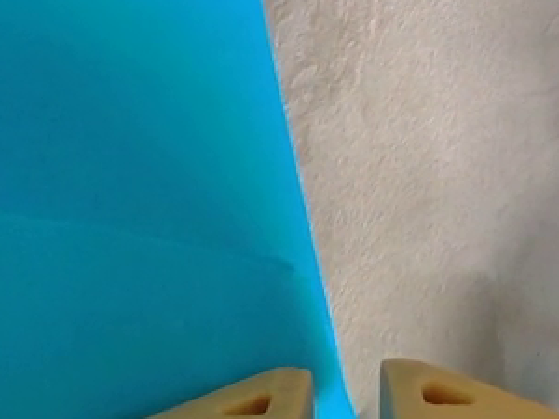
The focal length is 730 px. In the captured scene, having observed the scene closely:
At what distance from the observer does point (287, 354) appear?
99 mm

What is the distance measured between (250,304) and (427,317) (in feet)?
0.189

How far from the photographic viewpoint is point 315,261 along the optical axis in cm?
10.2

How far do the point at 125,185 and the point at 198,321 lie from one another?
0.065ft

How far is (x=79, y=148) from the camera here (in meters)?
0.070

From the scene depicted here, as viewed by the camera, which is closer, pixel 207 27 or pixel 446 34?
pixel 207 27

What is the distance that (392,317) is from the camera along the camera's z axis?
0.128 m

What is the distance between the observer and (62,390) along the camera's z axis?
2.91 inches

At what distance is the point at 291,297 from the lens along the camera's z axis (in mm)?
98

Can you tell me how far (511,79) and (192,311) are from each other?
0.094m

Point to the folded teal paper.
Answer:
(8,153)

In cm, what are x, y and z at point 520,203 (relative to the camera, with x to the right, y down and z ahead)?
(5.6, -0.1, 16.6)

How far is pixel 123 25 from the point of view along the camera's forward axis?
0.069 meters

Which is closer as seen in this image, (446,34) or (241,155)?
(241,155)

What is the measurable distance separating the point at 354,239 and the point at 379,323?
1.9 centimetres

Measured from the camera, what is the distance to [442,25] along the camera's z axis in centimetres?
12.0

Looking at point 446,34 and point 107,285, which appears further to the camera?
point 446,34

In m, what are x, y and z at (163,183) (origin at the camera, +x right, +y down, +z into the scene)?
(-0.012, -0.003, 0.078)
